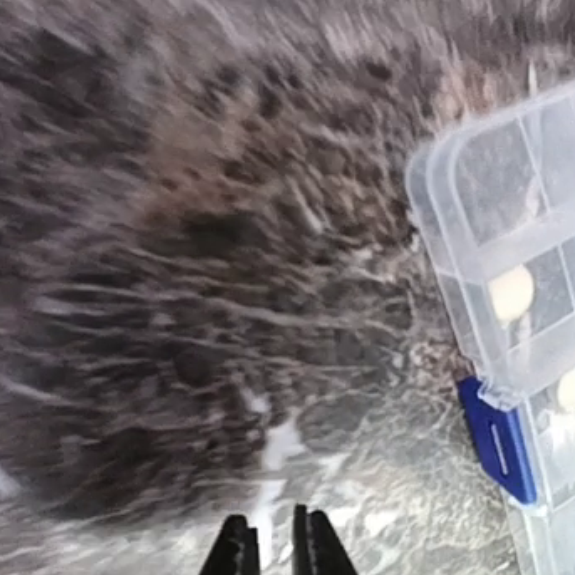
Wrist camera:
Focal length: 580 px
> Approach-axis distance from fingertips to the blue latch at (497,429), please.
1.7 cm.
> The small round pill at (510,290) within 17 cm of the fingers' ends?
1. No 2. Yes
2
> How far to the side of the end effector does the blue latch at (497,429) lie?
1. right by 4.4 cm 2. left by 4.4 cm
1
